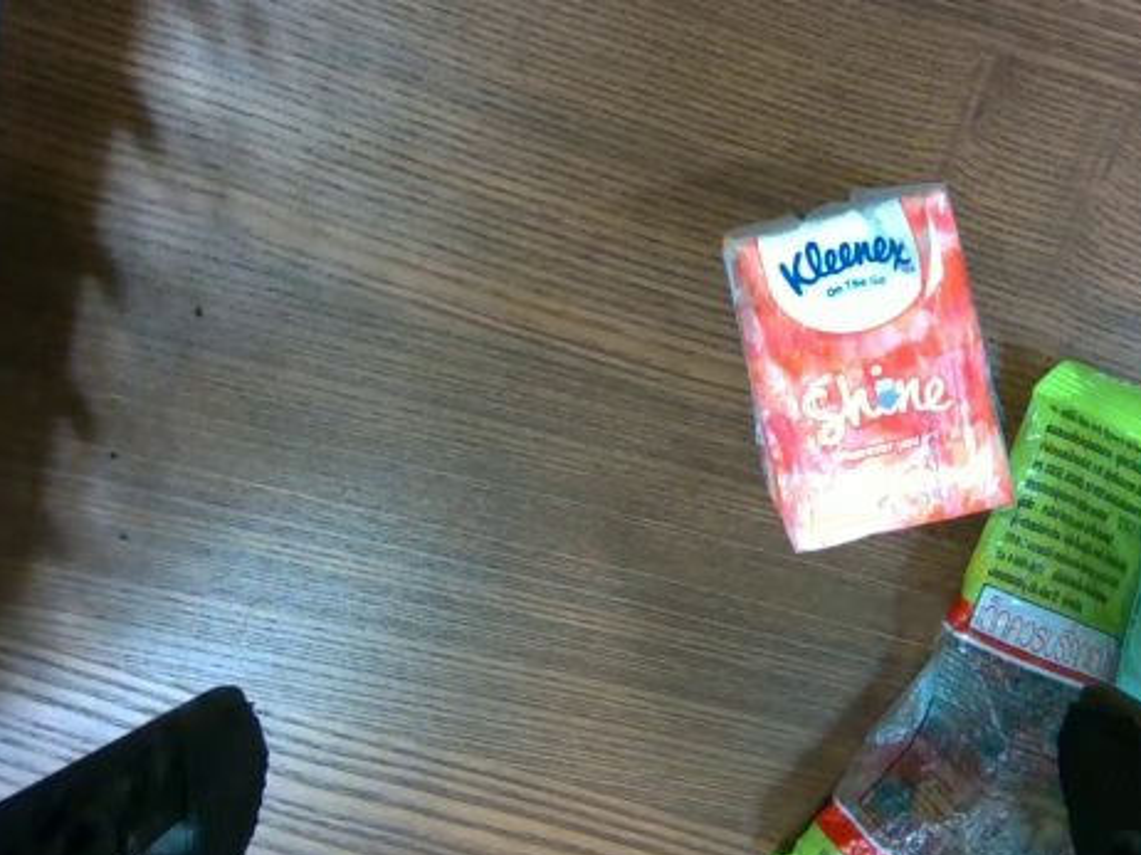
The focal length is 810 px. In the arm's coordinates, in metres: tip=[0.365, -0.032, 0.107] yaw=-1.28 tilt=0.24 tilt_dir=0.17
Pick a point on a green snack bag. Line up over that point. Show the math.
Green snack bag: at (942, 816)
Where the gripper would land: (650, 474)
Gap right in the picture ~ 0.080 m
Gap up in the picture ~ -0.090 m
Picture right, in the arm's axes = (cos(yaw), sin(yaw)) = (cos(-1.28), sin(-1.28)) = (0.287, -0.958)
Picture up, in the arm's axes = (-sin(yaw), cos(yaw)) = (0.958, 0.287)
Move = gap right * picture right + gap up * picture up = 0.080 * (0.287, -0.958) + (-0.090) * (0.958, 0.287) = (-0.063, -0.102) m
New position = tip + move = (0.365, -0.032) + (-0.063, -0.102) = (0.302, -0.134) m
Distance to move = sqrt((-0.063)**2 + (-0.102)**2) = 0.120 m
Lined up to begin with (within 0.02 m)? 0.120 >= 0.02, so no
